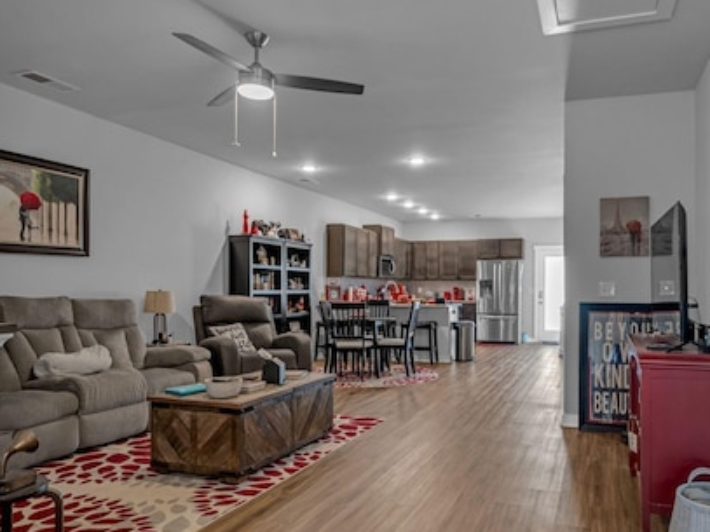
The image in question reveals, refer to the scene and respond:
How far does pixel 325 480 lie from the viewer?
3478mm

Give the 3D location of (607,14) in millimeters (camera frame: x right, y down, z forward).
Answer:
(1393, -1383, 3091)

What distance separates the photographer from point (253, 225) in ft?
25.0

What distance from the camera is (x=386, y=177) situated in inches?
316

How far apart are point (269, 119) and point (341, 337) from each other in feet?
10.1

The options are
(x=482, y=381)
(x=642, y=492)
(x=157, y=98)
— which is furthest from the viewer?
(x=482, y=381)

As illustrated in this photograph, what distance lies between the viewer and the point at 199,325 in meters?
6.59

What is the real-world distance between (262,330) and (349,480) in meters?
3.62

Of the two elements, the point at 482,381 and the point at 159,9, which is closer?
the point at 159,9

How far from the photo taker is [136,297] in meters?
6.04

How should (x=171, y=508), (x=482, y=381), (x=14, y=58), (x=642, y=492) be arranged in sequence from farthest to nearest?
(x=482, y=381), (x=14, y=58), (x=171, y=508), (x=642, y=492)

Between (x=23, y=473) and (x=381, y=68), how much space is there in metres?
3.17

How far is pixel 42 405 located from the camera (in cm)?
396

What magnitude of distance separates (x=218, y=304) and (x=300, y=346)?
3.35 feet

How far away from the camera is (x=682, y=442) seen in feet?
8.33

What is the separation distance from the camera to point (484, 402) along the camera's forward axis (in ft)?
18.7

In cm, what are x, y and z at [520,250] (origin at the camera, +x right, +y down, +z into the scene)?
(343, -32, 1174)

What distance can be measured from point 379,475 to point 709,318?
2.35m

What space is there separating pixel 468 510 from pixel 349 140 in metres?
4.15

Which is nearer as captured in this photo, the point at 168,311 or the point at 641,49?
the point at 641,49

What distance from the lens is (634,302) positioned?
4435 millimetres

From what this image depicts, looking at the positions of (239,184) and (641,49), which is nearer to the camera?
(641,49)

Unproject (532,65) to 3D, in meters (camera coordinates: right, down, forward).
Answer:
(1.22, -1.37, 3.90)
